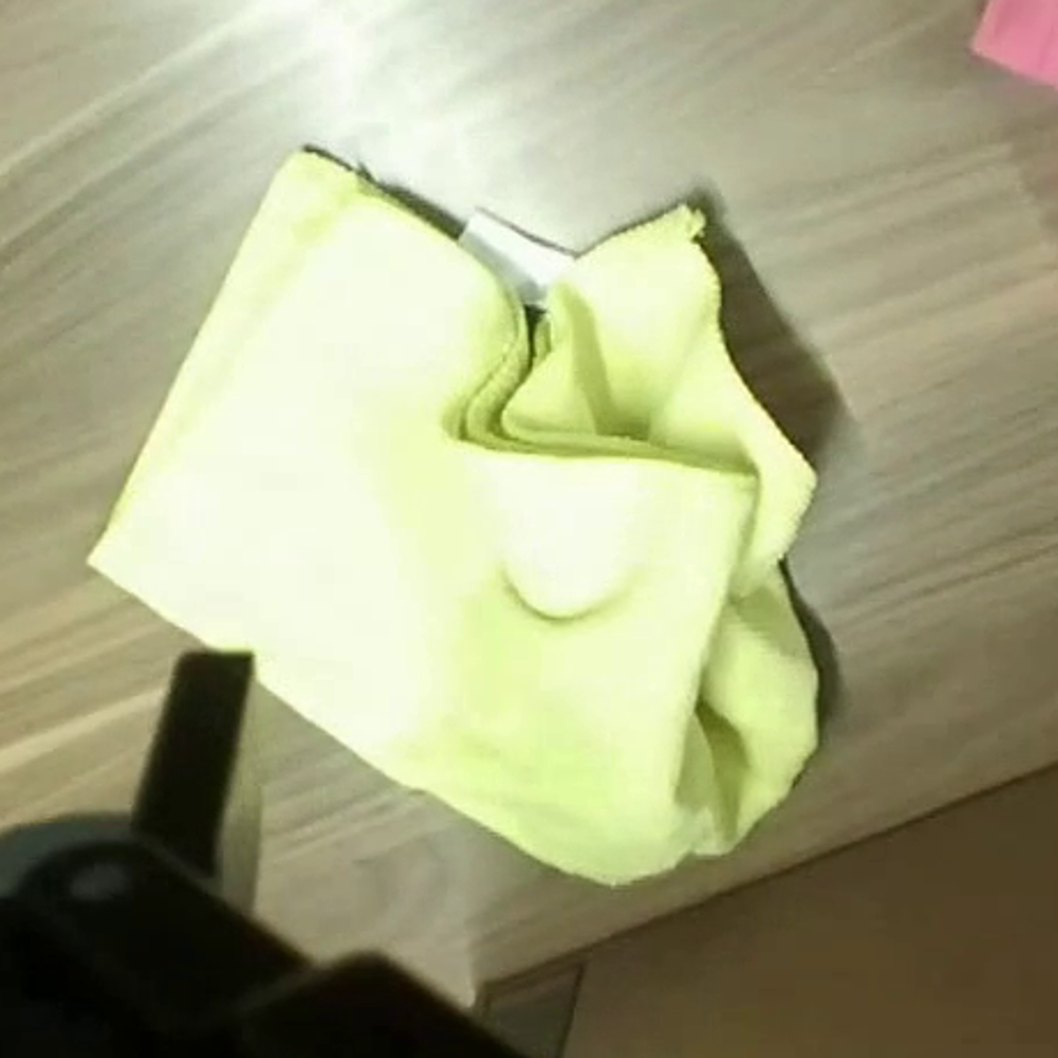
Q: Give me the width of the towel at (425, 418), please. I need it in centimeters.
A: Just about 19.9 cm.
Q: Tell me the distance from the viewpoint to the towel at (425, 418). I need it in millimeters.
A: The camera is 505 mm from the towel at (425, 418).
